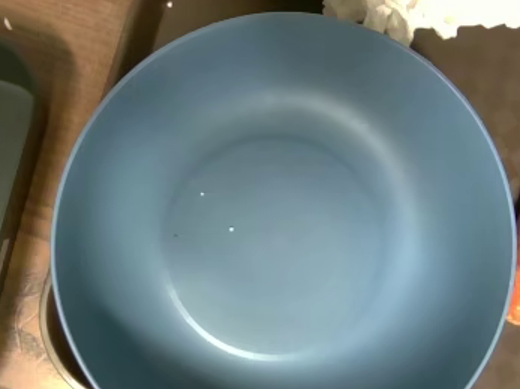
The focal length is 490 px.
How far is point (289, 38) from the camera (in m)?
0.211
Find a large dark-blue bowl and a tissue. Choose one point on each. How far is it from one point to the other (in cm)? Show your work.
Large dark-blue bowl: pixel (283, 226), depth ~ 25.2 cm
Tissue: pixel (397, 8), depth ~ 23.4 cm
Difference in the image plane ~ 11.8 cm
Depth difference = 25.2 - 23.4 = 1.8 cm
Straight-line distance = sqrt(difference in the image plane**2 + depth difference**2) = sqrt(11.8**2 + 1.8**2) = 11.9 cm
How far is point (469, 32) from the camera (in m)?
0.259
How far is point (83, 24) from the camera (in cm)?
24.2
